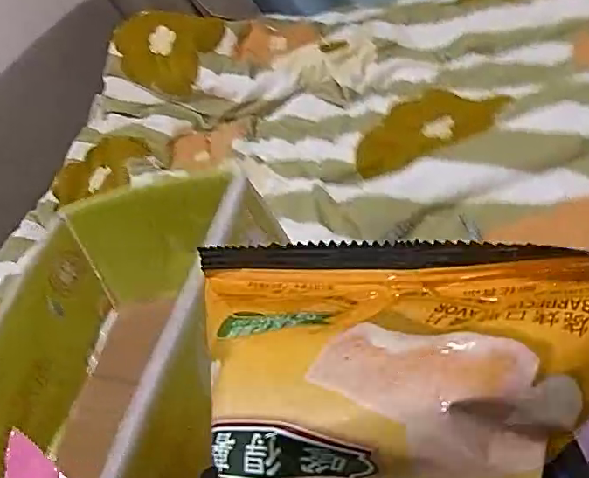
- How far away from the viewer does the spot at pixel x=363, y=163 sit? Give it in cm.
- 83.7 cm.
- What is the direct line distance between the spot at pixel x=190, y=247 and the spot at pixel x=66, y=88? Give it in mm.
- 1198 mm.
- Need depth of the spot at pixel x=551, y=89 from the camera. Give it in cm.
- 72.8 cm.
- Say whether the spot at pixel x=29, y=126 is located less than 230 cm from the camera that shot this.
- Yes.
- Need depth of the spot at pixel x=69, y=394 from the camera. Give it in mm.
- 491 mm.
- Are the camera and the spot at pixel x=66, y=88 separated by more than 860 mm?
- Yes.
